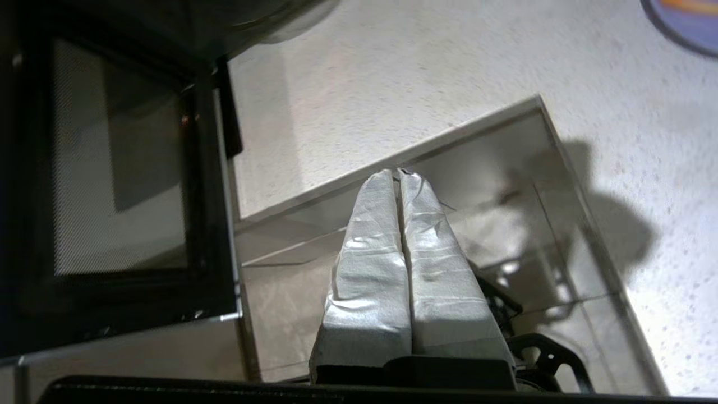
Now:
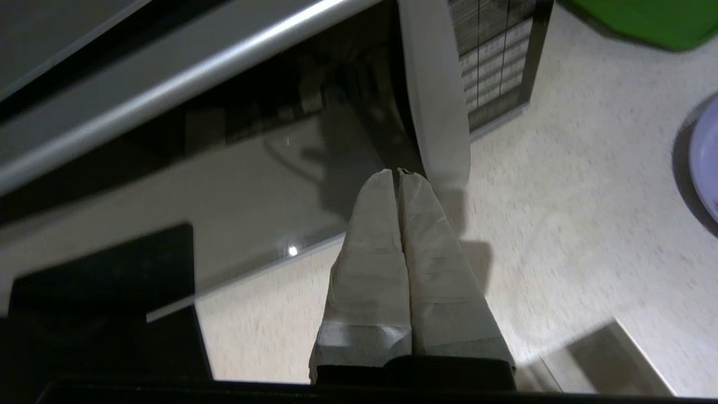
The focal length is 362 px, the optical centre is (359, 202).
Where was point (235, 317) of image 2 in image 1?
[256, 92]
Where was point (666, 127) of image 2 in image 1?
out of view
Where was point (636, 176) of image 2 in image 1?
out of view
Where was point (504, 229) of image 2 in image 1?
[463, 18]
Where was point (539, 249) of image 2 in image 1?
[486, 35]
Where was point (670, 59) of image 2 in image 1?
out of view
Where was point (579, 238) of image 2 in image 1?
[522, 24]
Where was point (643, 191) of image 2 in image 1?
out of view
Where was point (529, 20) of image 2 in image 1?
out of view
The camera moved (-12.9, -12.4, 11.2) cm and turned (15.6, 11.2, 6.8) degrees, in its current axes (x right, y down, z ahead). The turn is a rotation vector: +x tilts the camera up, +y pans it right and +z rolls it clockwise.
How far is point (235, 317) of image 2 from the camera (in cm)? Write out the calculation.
Same point in image 1: (256, 92)
Lens distortion: small
Without the rotation = (256, 92) rotated by (-15.6, -11.2, -6.8) degrees = (173, 207)
Shift in y = 207 − 317 = -110 px
Pixels from centre = 207 − 202 = 5 px
Depth = (focal length × move down − pixels from centre × move ahead) ÷ shift = (362 × (-12.4) − 5 × 11.2) ÷ (-110) = (-4488.8 − 56) ÷ (-110) = -4544.8 ÷ (-110) = 41.3 cm
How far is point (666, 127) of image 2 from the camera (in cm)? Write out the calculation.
Same point in image 1: out of view, so can't triangulate
Depth by eye ≈ 33.6 cm
